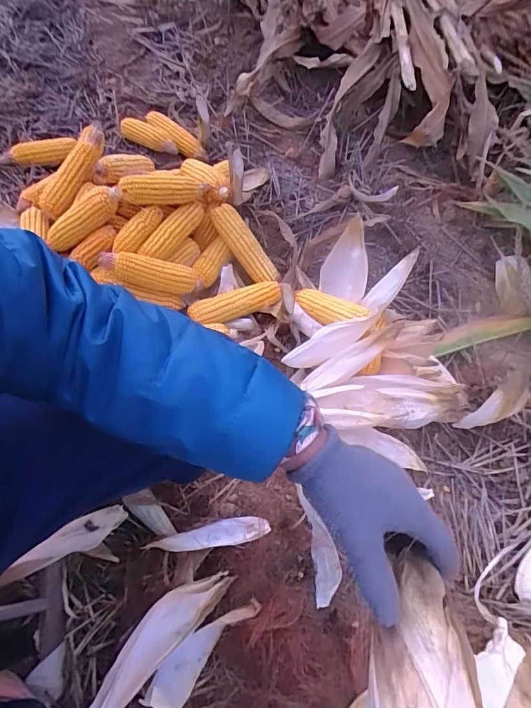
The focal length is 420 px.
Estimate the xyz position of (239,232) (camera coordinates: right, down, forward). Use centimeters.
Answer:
(-5.7, -26.3, 91.5)

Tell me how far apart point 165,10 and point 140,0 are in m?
0.104

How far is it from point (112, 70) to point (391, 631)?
1693mm

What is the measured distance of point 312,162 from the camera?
1174 millimetres

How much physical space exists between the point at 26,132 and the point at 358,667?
1.331m

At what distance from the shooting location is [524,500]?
0.723 metres

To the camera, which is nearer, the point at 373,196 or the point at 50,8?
the point at 373,196

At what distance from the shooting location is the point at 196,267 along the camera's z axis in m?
0.892

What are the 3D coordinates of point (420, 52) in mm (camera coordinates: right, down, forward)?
(375, -733, 1024)

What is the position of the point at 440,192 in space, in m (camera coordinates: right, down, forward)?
(0.441, -0.407, 1.067)

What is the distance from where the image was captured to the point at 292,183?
3.598 ft

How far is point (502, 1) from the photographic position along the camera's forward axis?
1192mm

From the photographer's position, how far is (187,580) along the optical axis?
60.8 cm

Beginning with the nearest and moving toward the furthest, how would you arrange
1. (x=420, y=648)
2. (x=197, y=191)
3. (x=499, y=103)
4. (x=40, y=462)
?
(x=420, y=648)
(x=40, y=462)
(x=197, y=191)
(x=499, y=103)

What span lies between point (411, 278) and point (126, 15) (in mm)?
1562

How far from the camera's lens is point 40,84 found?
1.274 meters

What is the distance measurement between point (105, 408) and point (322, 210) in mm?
880

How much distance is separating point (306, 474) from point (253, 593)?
39.9cm

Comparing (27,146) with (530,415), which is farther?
(27,146)

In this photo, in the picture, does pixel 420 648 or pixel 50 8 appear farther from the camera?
pixel 50 8

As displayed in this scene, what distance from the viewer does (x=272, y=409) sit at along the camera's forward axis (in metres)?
0.290

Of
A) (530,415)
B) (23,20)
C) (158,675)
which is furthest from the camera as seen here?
(23,20)

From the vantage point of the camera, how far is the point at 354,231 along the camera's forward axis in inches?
32.85
